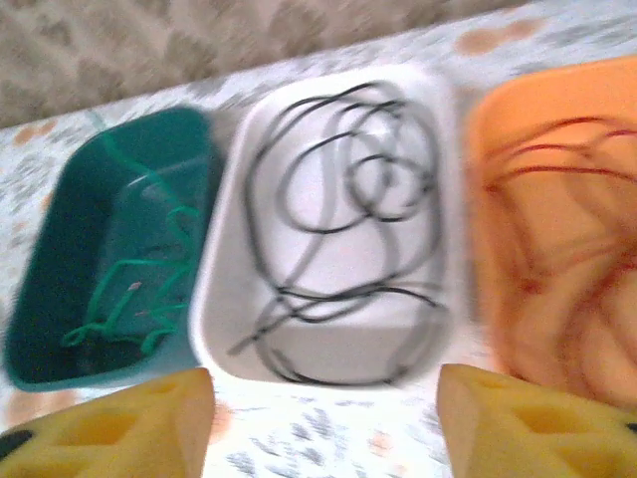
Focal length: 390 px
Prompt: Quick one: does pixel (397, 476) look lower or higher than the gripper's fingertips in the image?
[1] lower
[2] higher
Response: 1

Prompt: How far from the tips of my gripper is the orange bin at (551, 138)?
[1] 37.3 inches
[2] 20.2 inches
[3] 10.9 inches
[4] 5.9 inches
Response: 3

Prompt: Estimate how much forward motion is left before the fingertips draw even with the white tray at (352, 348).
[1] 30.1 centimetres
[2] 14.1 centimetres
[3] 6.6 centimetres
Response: 2

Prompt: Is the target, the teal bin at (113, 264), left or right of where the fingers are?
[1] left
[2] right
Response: 1

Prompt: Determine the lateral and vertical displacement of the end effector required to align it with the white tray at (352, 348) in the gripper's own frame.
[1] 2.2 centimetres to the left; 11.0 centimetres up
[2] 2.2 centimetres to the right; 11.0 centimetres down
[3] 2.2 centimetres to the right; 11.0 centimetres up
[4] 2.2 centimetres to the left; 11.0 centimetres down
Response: 2

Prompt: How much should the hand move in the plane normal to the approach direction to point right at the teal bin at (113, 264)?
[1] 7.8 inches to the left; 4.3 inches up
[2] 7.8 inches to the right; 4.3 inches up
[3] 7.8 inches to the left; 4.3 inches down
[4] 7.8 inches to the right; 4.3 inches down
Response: 3

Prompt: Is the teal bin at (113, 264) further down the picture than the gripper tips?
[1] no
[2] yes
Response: 1

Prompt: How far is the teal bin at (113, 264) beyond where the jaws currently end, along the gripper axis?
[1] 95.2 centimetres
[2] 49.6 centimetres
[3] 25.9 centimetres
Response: 3

